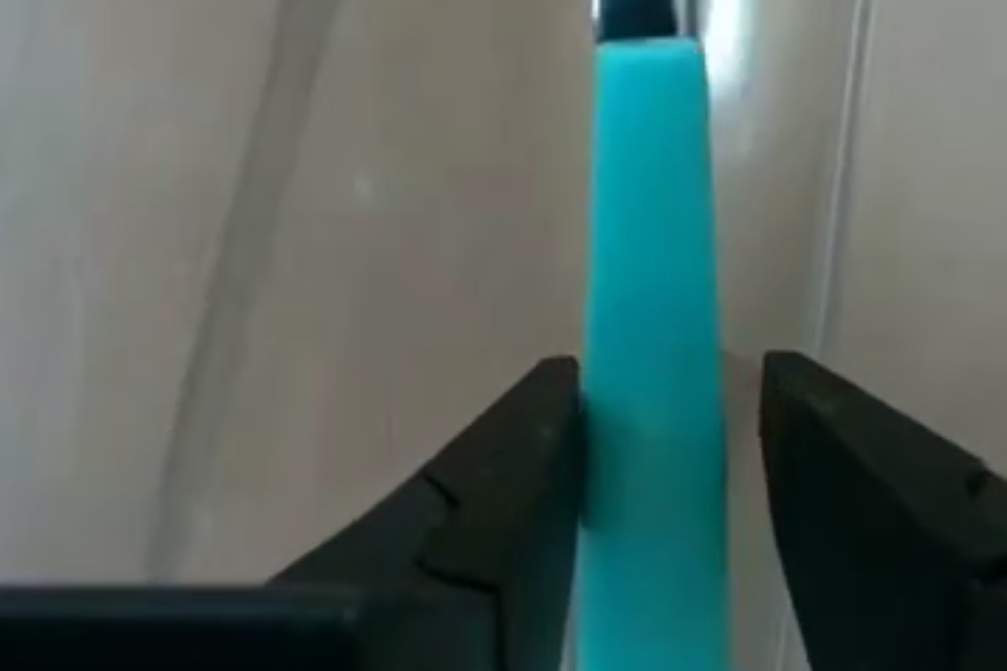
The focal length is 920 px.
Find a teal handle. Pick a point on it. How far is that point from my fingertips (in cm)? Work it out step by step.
Where the fingertips would meet: pixel (673, 392), depth ≈ 11.0 cm
Teal handle: pixel (652, 587), depth ≈ 9.5 cm
Ahead = object depth − fingertip depth = 9.5 − 11.0 = -1.5 cm
Right of the fingertips ≈ -0.3 cm
Down from the fingertips ≈ 1.8 cm
Total distance = √(ahead² + right² + down²) = √((-1.5)² + (-0.3)² + 1.8²) = 2.4 cm
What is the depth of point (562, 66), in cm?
11.3
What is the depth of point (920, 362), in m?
0.125
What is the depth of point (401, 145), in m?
0.112
